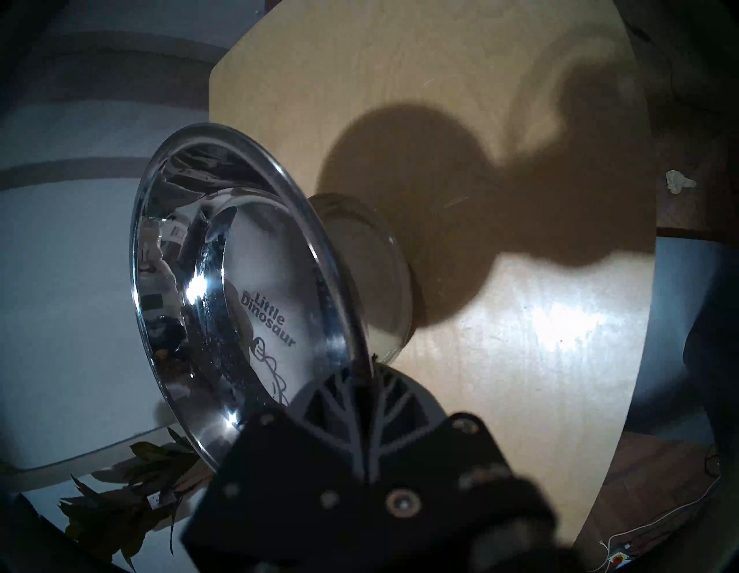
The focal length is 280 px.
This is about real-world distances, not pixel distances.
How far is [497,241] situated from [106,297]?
1.661 m

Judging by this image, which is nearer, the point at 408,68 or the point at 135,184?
the point at 408,68

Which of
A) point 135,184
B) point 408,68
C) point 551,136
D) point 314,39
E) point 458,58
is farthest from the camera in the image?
point 135,184

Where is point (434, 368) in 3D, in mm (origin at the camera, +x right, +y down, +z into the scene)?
(65, 78, 263)

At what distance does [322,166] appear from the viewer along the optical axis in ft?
1.017

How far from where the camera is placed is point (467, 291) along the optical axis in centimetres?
23.0

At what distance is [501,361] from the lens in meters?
0.221

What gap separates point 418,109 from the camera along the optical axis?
227 millimetres

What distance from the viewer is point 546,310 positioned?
19.3cm

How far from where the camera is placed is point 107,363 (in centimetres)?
117.8

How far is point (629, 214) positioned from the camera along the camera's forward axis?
0.149 meters

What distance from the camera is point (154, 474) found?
1.102m

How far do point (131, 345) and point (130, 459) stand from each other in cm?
56.0

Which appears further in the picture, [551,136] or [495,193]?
[495,193]

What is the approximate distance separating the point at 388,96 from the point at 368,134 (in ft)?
0.129

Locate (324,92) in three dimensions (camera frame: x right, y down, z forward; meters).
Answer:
(-0.046, -0.214, 0.289)

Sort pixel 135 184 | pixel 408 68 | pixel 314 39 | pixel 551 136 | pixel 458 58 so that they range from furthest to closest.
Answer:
1. pixel 135 184
2. pixel 314 39
3. pixel 408 68
4. pixel 458 58
5. pixel 551 136

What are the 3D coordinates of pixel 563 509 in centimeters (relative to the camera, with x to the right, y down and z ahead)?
(17.4, 19.6, 19.7)

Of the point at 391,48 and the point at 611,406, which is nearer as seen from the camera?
the point at 611,406

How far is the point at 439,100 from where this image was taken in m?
0.214

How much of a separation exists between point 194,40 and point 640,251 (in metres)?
1.983

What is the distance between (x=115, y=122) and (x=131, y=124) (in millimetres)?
82

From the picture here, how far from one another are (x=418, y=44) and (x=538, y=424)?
334 millimetres
